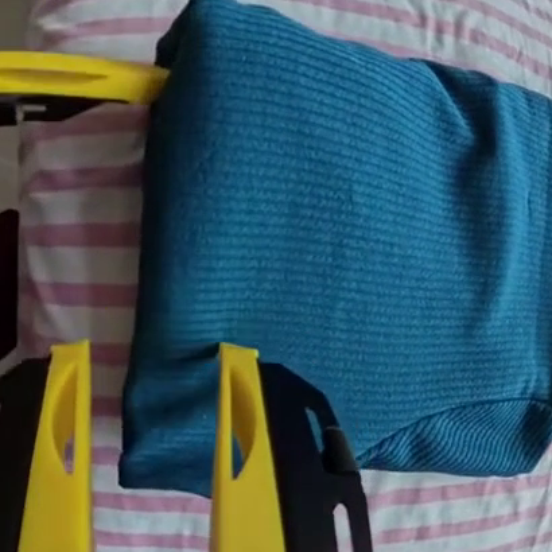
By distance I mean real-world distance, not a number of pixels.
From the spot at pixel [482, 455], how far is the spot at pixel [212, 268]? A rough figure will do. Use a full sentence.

From the spot at pixel [482, 455] to the spot at pixel [212, 268] it is 8 inches.

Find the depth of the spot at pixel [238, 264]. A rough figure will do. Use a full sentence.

Along the camera's viewing axis, the spot at pixel [238, 264] is 7 inches out.

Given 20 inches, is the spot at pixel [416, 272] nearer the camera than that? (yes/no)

Yes.

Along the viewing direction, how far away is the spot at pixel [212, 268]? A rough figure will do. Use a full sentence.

From where the picture was taken, the spot at pixel [212, 268] is about 6 inches away.

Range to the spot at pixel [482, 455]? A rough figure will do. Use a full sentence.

The spot at pixel [482, 455] has a depth from the camera of 9 inches.

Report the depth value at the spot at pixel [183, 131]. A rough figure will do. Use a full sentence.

As far as I can tell, the spot at pixel [183, 131] is 6 inches from the camera.

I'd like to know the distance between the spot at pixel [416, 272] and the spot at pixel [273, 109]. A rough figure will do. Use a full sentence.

The direct distance between the spot at pixel [416, 272] and the spot at pixel [273, 109] works out to 4 inches.

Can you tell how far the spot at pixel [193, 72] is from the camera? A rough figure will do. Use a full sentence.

Seen from the camera, the spot at pixel [193, 72] lies at a depth of 6 inches.

